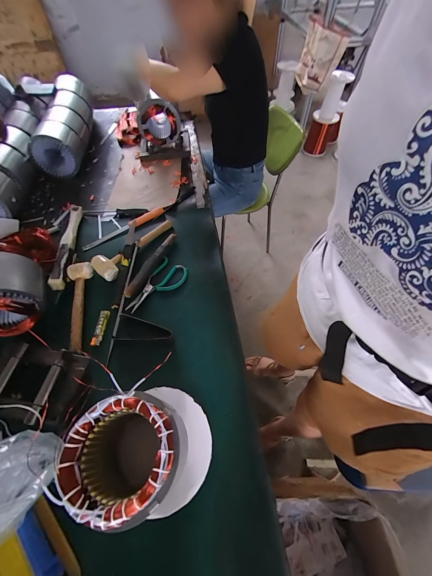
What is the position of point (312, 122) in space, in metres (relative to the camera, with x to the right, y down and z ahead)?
(0.893, -1.541, 2.206)

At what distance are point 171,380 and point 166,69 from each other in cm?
105.2

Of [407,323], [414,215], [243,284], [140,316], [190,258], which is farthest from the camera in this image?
[243,284]

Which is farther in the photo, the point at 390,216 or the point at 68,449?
the point at 68,449

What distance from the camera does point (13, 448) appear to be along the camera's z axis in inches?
15.35

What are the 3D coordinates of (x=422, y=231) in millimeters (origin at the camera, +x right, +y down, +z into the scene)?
(136, -37, 157)

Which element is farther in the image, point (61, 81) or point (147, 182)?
point (61, 81)

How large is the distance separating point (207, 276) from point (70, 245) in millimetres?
414

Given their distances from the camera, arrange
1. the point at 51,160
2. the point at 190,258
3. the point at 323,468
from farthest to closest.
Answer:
the point at 323,468 > the point at 51,160 > the point at 190,258

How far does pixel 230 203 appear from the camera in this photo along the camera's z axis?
4.101ft

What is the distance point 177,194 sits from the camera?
85.9cm

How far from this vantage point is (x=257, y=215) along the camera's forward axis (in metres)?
1.975

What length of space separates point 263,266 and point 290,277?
0.709 feet

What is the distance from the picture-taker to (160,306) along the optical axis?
2.018 ft

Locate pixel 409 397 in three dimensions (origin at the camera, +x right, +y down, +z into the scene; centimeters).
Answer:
(23.5, 13.4, 28.9)

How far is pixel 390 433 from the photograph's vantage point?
34.6cm

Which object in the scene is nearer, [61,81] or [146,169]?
[146,169]

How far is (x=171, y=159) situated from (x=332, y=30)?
5.389 feet

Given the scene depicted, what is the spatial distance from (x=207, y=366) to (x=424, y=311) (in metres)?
0.487

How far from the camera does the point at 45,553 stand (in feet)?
1.200

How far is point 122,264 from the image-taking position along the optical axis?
0.661m

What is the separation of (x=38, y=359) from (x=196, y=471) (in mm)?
404

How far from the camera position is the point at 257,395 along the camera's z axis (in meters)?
1.239
